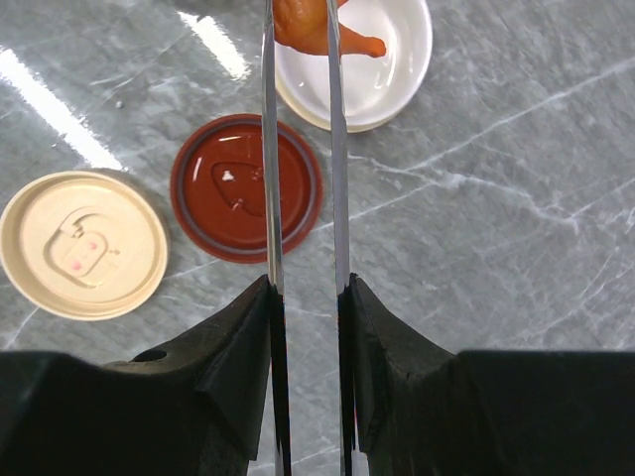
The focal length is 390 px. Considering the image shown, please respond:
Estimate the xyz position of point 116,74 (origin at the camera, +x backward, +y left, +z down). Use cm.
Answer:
(-28.4, 15.3, -11.9)

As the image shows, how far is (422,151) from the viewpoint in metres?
0.34

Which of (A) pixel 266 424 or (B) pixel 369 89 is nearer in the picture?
(B) pixel 369 89

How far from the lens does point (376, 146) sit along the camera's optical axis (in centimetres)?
33.2

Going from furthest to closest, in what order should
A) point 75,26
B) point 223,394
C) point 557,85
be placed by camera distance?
point 557,85 → point 75,26 → point 223,394

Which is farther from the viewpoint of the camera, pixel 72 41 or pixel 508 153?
pixel 508 153

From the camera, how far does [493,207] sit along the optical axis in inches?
14.46

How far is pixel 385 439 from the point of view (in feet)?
0.21

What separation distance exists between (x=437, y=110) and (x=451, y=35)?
2.40 inches

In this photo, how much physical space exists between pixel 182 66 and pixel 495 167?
0.918 ft

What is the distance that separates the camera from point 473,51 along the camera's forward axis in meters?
0.33

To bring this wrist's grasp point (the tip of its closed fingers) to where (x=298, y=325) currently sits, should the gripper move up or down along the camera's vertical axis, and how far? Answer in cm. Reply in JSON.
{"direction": "down", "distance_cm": 6.4}

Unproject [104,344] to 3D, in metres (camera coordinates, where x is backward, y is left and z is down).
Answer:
(-0.332, 0.189, 0.093)

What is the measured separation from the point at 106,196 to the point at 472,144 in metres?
0.31

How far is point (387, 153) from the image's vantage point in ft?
1.10

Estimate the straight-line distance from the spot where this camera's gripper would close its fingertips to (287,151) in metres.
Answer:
0.18

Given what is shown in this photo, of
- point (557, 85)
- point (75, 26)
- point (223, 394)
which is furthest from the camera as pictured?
point (557, 85)

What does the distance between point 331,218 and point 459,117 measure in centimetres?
14.3

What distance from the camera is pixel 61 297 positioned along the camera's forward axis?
30.8cm

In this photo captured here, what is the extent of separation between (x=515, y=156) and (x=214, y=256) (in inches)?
11.13

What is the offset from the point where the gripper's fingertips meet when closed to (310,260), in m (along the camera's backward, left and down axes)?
(-0.198, 0.008, 0.003)

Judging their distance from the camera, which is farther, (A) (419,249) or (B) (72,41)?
(A) (419,249)

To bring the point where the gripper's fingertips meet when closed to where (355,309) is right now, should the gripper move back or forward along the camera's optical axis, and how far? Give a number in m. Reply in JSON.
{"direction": "back", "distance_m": 0.041}

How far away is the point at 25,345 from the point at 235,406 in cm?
33.8

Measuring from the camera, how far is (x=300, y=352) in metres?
0.37

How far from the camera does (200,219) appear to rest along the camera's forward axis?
311 mm

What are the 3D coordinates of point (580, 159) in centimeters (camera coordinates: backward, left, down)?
(-37.2, -24.6, -7.4)
